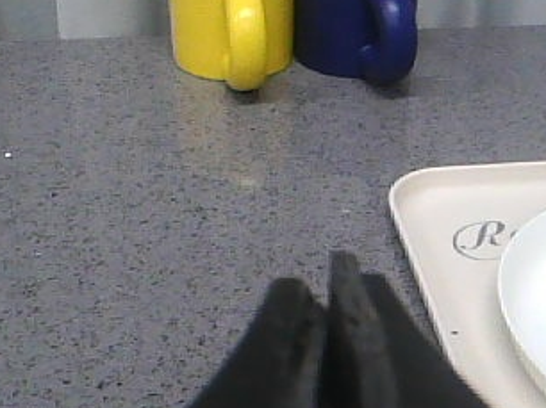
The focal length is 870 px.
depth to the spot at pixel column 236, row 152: 0.520 m
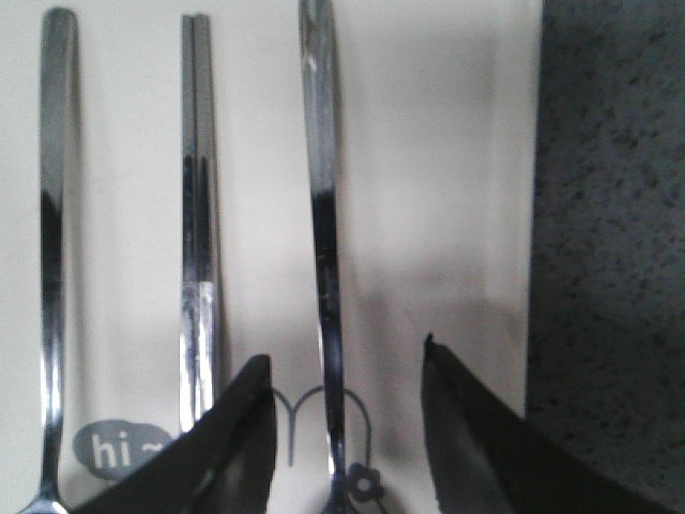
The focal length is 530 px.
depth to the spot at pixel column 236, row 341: 0.155 m
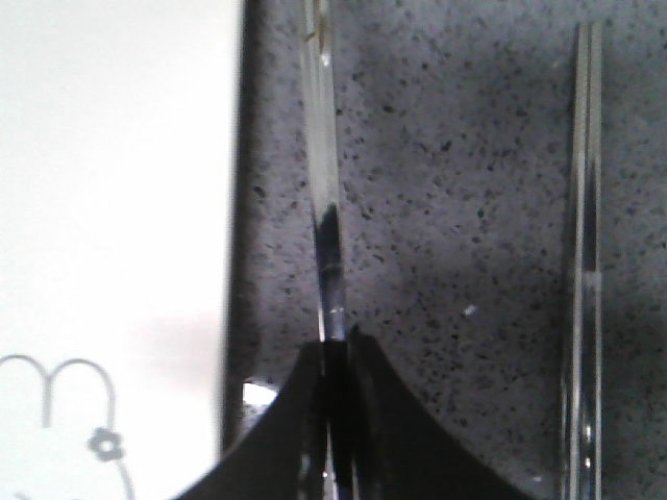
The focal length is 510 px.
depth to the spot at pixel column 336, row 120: 0.166 m
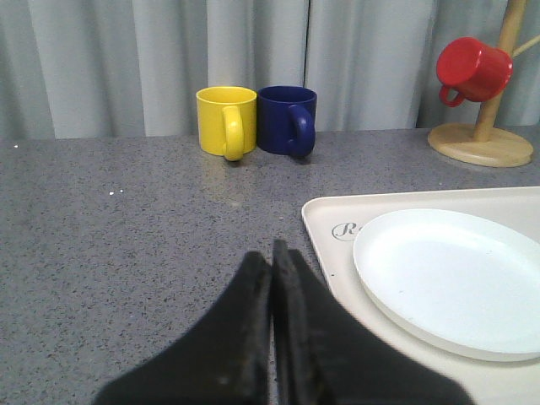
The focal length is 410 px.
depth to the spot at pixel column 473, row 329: 0.325 m
